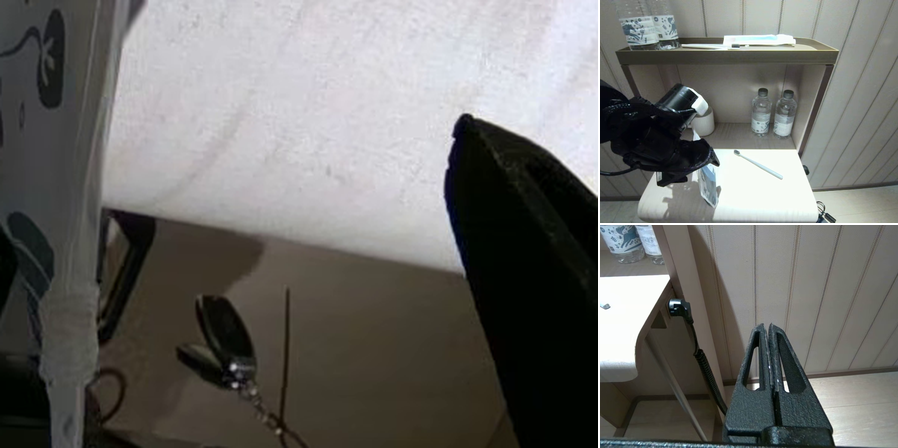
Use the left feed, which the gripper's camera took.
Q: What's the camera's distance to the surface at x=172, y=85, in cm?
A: 22.3 centimeters.
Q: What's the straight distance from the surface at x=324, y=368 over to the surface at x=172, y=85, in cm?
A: 123.7 centimeters.
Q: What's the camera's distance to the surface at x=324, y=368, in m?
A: 1.436 meters.
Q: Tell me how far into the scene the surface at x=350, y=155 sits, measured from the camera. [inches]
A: 10.3 inches.
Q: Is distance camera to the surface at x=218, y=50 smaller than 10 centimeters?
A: No.
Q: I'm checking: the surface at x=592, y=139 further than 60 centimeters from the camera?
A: No.
